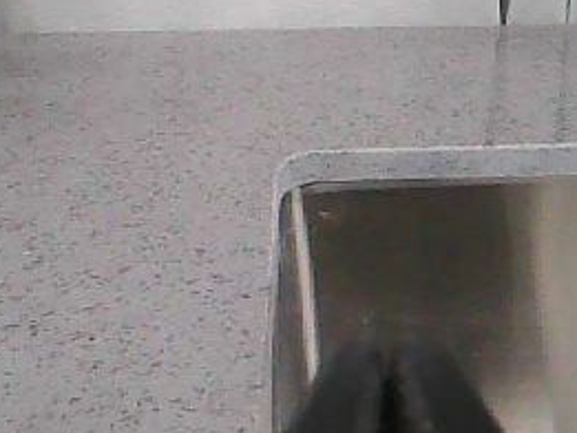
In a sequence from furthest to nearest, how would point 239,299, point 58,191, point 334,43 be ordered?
point 334,43 > point 58,191 > point 239,299

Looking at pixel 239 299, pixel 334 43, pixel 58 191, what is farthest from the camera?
pixel 334 43

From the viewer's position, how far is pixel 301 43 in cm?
59.5

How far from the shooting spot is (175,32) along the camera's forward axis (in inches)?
24.76

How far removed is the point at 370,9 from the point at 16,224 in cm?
28.2

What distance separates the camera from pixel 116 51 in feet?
1.943

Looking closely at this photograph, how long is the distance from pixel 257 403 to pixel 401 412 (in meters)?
0.218

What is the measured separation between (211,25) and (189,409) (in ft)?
1.178

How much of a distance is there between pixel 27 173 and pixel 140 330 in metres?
0.137

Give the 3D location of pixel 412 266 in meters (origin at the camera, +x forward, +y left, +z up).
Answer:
(0.466, -0.053, -0.021)

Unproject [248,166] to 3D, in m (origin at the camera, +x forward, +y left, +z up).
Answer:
(0.457, 0.016, 0.021)

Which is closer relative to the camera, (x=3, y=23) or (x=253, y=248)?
(x=253, y=248)

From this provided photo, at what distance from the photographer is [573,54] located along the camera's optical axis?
0.566 metres

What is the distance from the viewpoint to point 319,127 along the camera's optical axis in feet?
1.621

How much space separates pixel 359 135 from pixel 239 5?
0.182 m

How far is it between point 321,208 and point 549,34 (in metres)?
0.216

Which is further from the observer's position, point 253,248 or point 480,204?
point 480,204

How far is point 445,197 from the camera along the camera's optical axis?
1.495 feet

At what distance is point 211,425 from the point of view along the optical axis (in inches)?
11.97

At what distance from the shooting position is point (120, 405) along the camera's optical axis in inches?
12.36

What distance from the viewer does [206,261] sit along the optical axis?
38.6cm

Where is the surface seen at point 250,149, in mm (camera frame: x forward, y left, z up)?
(474, 16, 29)
